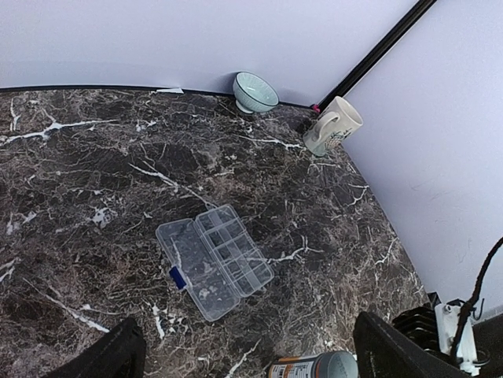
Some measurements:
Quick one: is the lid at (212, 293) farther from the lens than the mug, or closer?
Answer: closer
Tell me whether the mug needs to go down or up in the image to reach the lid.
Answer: down
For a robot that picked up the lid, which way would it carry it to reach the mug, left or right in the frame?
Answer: right
